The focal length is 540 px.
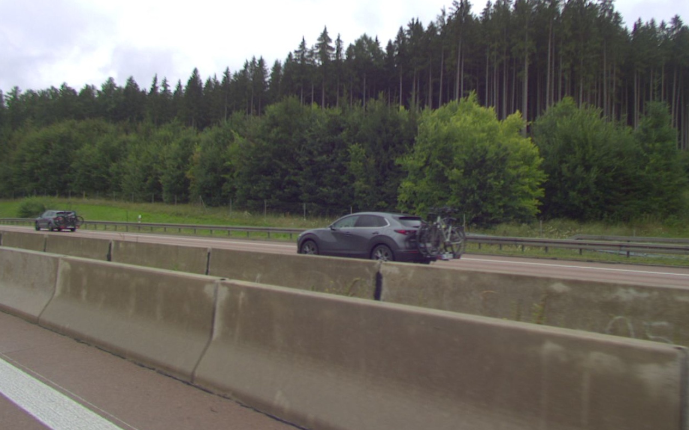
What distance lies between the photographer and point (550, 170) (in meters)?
41.9

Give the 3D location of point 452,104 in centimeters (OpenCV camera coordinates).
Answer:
(965, -968, 4819)

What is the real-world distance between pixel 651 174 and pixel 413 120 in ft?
62.2

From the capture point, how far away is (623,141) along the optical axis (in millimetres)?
43203

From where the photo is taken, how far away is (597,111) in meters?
41.6

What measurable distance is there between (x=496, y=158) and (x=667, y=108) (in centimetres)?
1671

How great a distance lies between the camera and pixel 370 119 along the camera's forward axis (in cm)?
5036

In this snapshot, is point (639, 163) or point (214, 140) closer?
point (639, 163)

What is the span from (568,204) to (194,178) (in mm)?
42228

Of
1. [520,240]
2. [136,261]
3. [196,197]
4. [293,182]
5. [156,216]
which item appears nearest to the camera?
[136,261]

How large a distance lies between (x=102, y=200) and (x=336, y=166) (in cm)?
4783

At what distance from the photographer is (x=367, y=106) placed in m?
50.5

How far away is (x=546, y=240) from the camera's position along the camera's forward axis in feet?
38.8

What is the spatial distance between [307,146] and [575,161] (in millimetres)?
23655

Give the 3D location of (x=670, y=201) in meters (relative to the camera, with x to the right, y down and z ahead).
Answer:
(25.03, -1.03, 41.03)

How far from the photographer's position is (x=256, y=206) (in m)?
52.4

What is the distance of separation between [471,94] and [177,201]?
37.1 m

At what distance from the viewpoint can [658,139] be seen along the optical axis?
42.7 m

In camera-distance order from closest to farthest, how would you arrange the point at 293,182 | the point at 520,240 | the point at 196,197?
the point at 520,240 → the point at 293,182 → the point at 196,197

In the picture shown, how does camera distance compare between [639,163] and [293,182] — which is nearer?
[639,163]

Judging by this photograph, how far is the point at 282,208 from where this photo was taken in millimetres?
53103

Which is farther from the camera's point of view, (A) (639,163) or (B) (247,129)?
(B) (247,129)

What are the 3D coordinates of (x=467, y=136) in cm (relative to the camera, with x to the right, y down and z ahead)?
(914, -564, 3982)
